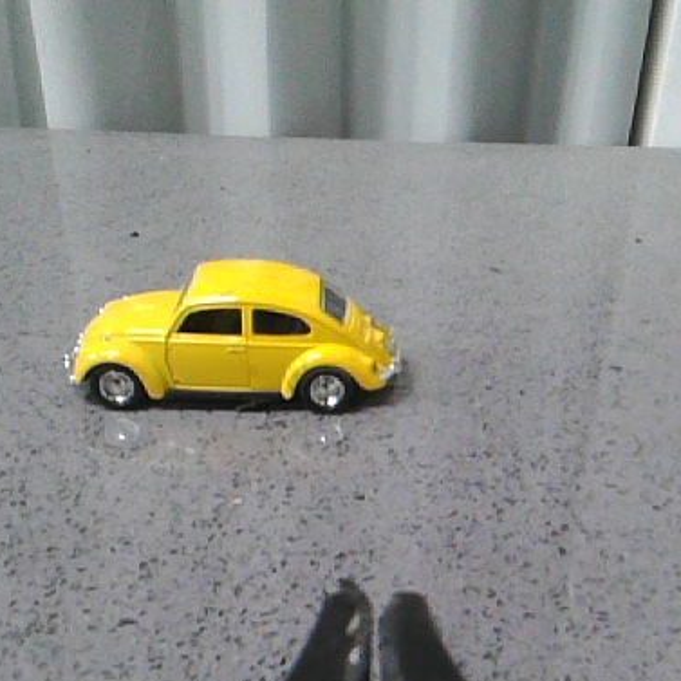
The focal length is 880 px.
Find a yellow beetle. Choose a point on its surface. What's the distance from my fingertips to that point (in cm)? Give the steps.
Where the fingertips would meet: at (376, 654), depth ≈ 11.7 cm
Yellow beetle: at (253, 326), depth ≈ 28.4 cm
Forward = object depth − fingertip depth = 28.4 − 11.7 = 16.7 cm
Right of the fingertips ≈ -3.9 cm
Down from the fingertips ≈ -6.0 cm
Distance = √(forward² + right² + down²) = √(16.7² + (-3.9)² + (-6.0)²) = 18.2 cm
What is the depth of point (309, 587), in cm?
22.2
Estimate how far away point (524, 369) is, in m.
0.327
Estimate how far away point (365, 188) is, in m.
0.525
